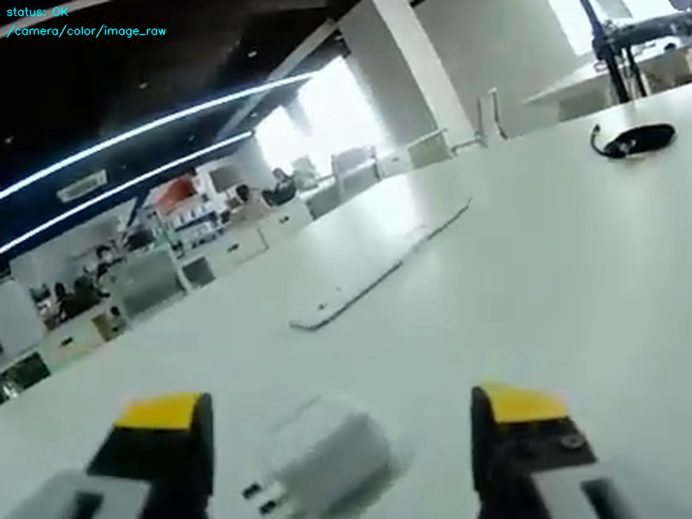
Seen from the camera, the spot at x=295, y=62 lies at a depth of 5.08 m.
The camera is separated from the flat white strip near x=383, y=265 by 0.43 m.
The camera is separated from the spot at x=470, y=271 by 0.31 m.
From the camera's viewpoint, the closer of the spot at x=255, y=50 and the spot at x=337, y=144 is the spot at x=255, y=50.
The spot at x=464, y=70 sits 4.84 m from the camera.
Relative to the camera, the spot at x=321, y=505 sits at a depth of 0.14 m.
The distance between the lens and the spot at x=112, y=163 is 4.97 m.
